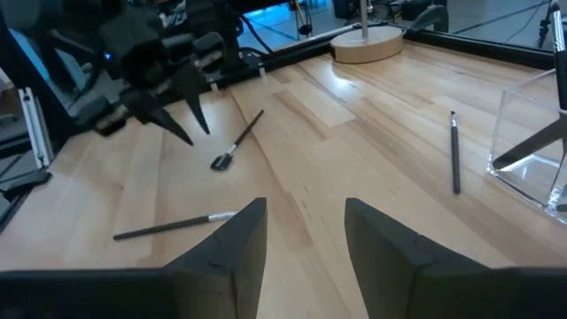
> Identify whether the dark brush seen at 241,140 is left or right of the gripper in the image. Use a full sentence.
From the hand's current position, the dark brush seen at 241,140 is to the left.
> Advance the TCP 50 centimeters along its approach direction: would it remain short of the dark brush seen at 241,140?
No.
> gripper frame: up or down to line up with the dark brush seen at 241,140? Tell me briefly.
The gripper should go down.
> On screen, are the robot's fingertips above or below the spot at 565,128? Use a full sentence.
In the frame, the robot's fingertips are below the spot at 565,128.
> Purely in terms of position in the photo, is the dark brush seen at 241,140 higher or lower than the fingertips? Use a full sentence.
The dark brush seen at 241,140 is higher in the photo.
